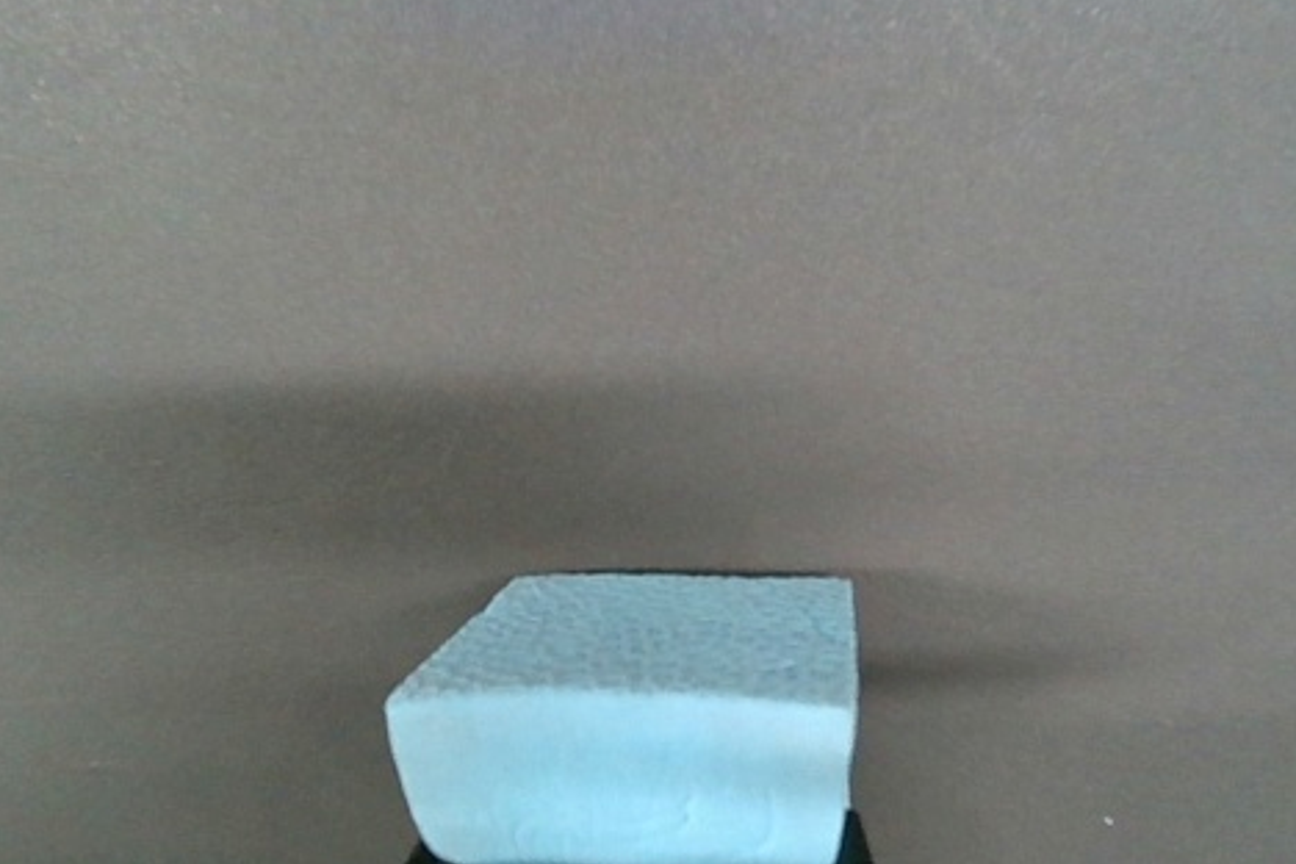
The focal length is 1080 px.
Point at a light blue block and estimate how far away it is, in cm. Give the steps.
Location: (621, 749)
Opposite edges: (435, 851), (830, 861)
Span in pixels = √((830 - 435)² + (861 - 851)²) = 395 px
Physical span ≈ 5.1 cm
Distance = focal length × physical span / span in pixels = 1080 × 5.1 / 395 = 13.9 cm
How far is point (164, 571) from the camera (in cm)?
19.7
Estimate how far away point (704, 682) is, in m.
0.135
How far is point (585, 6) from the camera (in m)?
0.167
